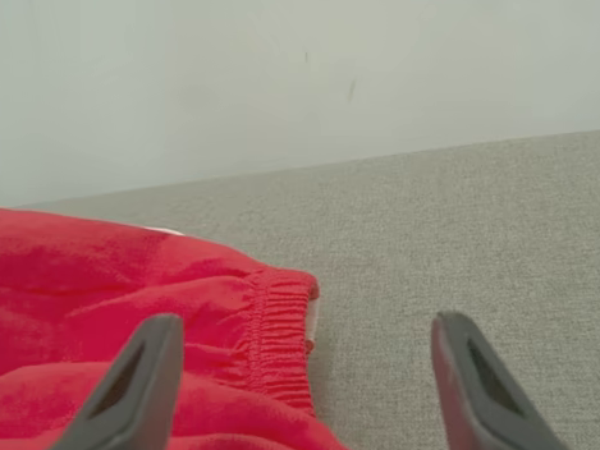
depth of the elastic waistband at (289,343) (cm):
19.1
depth diff the point at (97,0) - the point at (292,370) (cm):
37.7
depth at the point at (14,1) (cm):
57.6
the point at (420,182) z-depth (cm):
35.0
